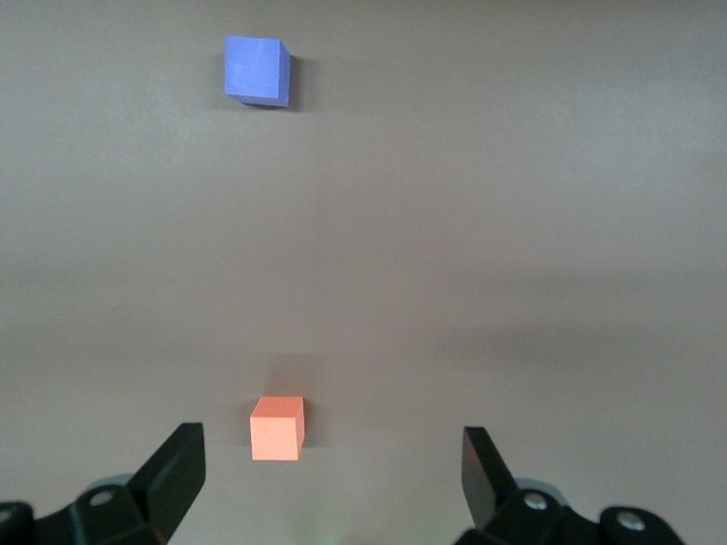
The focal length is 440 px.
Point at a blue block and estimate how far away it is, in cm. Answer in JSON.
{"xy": [256, 61], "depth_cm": 47.6}
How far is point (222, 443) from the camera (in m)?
0.64
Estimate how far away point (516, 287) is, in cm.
58.7
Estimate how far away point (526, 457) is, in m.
0.64
